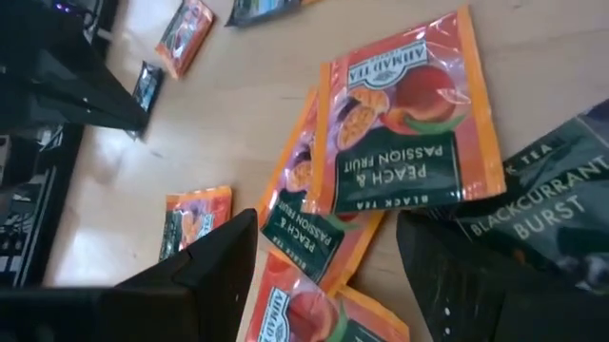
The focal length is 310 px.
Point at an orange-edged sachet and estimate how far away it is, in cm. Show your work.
Position in the image: (406, 151)
Opposite edges: (317, 135), (487, 99)
Size in the image = √((487 − 317)² + (135 − 99)²) = 174 px
True size ≈ 6.3 cm
Distance = focal length × true size ÷ size in the image = 310 × 6.3 ÷ 174 = 11.2 cm
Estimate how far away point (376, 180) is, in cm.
10.6
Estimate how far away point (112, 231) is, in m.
0.31
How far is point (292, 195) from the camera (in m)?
0.15
